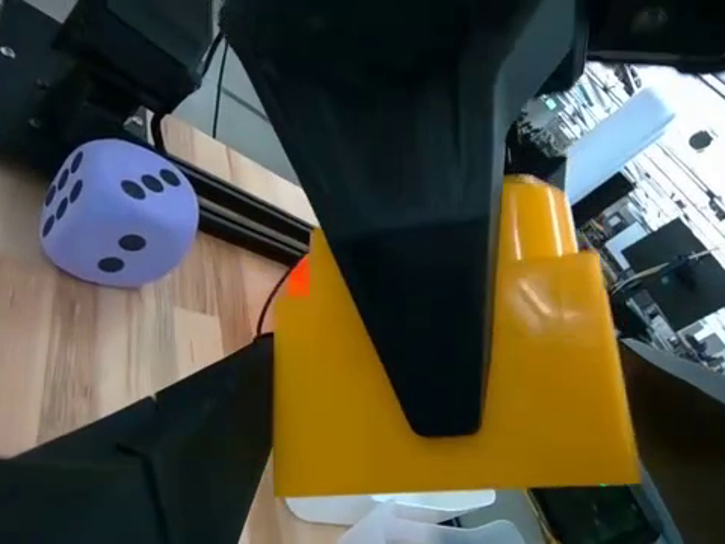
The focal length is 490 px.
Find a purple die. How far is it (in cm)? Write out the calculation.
Location: (120, 218)
Edges: (88, 280), (152, 152)
Size in the image = √((152 - 88)² + (280 - 152)²) = 143 px
True size ≈ 10.3 cm
Distance = focal length × true size / size in the image = 490 × 10.3 / 143 = 35.3 cm
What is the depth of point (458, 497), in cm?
44.7
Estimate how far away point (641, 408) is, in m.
0.096
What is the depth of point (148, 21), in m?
0.337
